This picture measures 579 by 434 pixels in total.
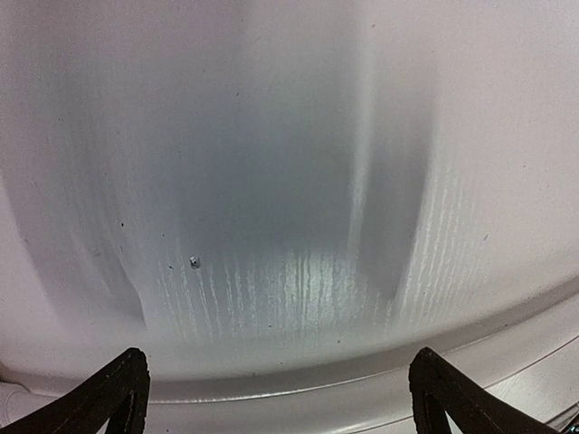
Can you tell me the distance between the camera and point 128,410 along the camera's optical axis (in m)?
0.077

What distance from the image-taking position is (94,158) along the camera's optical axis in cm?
8.0

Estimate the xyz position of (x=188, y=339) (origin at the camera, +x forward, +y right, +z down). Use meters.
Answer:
(0.110, -0.037, 0.050)

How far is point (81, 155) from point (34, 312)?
83 millimetres

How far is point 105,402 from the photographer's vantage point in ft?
0.211

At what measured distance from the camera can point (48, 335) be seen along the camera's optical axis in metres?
0.107

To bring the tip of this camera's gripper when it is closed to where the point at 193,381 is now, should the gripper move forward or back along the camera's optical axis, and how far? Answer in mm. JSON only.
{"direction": "forward", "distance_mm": 28}

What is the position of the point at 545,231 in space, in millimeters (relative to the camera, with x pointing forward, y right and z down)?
(106, 123, 10)

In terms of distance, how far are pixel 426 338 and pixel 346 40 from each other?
0.411ft

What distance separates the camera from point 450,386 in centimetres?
6.7

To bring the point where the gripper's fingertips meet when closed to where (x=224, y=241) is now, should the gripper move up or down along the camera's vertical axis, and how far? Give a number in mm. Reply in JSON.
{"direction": "up", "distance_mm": 42}

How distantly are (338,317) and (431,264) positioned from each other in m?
0.041

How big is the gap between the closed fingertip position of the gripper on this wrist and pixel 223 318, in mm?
28

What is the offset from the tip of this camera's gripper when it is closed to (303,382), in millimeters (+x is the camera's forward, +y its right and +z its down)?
(33, 10, 27)

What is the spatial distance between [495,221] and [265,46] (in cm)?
10.3

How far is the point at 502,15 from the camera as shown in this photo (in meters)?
0.070

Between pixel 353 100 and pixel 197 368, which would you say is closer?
pixel 353 100

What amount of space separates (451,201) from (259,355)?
0.095 metres

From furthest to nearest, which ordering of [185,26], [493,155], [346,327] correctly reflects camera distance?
[346,327] → [493,155] → [185,26]

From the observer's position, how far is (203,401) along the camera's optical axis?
0.128 metres

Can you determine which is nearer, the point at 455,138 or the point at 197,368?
the point at 455,138

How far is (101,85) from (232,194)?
0.166ft

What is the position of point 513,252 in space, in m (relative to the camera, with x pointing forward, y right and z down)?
(0.108, 0.102, 0.018)

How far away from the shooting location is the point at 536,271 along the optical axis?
0.116 metres

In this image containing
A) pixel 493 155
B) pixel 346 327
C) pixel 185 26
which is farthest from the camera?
pixel 346 327

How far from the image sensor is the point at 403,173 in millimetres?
90
